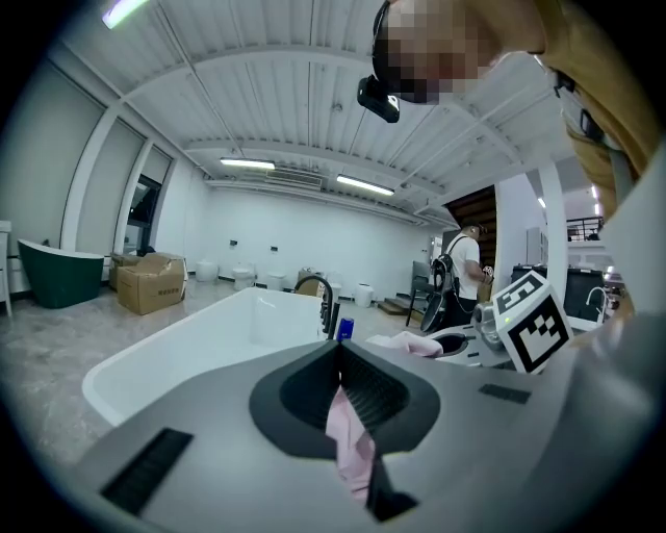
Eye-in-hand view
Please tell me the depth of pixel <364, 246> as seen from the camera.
Estimated at 4.16 m.
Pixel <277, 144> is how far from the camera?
It's about 2.26 m away.
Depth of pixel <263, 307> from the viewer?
Somewhere near 1.39 m.
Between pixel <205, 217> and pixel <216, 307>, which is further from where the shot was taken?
Pixel <205, 217> is further.
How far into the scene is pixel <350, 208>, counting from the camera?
I'd estimate 4.06 m.
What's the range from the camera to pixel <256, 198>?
It's about 3.70 m away.
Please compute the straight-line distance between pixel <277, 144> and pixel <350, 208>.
~2.36 m
